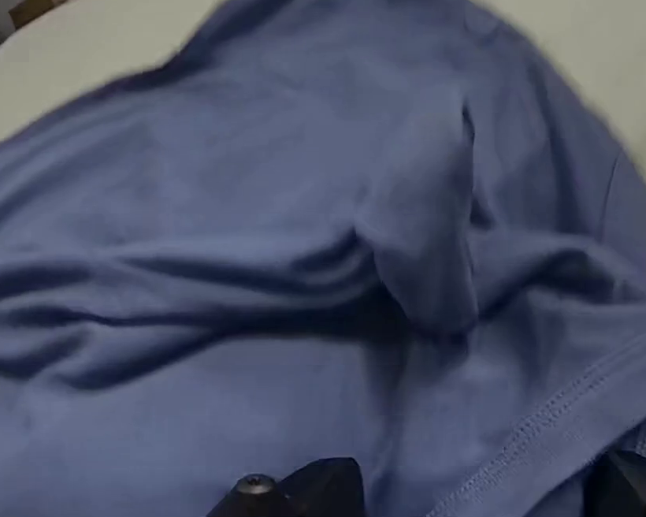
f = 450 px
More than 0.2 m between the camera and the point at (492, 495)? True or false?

False

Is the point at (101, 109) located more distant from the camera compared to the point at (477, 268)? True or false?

True

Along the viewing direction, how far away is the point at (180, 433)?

0.204 m

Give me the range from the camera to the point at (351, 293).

0.202 m

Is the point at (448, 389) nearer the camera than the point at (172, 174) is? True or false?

True

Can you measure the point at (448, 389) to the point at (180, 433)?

0.130 m

